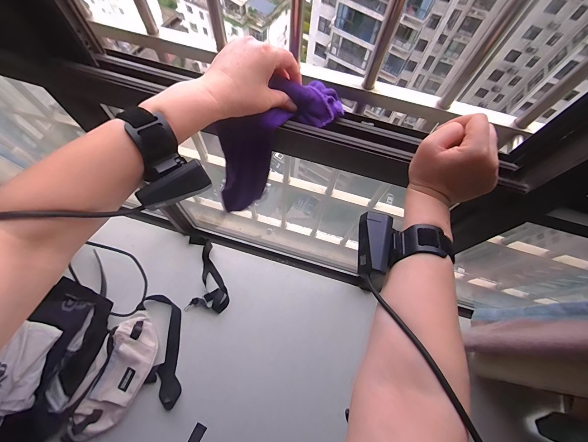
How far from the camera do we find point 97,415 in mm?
739

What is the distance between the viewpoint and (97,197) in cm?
24.2

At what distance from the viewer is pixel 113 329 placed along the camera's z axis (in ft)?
2.61

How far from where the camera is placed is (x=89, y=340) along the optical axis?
0.79 m

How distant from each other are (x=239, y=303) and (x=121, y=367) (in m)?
0.36

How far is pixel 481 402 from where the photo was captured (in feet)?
2.93

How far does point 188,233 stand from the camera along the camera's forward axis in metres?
0.96

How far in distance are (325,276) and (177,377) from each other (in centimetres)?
54.7

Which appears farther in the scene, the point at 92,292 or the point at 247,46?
the point at 92,292

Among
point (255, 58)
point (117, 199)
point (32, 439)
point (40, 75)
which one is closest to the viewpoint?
point (117, 199)

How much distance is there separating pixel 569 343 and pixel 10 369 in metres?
1.25

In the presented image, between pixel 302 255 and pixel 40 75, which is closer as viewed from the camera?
pixel 40 75

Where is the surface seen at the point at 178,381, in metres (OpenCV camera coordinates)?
(-0.342, 0.475, 0.808)

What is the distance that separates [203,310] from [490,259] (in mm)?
951

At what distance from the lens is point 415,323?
23.9 centimetres

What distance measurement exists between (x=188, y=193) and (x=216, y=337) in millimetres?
711

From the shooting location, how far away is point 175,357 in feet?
2.73

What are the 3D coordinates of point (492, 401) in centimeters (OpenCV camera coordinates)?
(61.3, 55.8, 84.4)

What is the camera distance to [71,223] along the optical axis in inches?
9.27

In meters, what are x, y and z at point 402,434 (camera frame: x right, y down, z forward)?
(0.075, 0.147, 0.189)

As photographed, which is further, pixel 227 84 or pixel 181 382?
pixel 181 382

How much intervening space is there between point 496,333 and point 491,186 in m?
0.65

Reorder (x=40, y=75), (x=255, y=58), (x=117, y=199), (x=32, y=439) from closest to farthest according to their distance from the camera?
(x=117, y=199), (x=255, y=58), (x=40, y=75), (x=32, y=439)
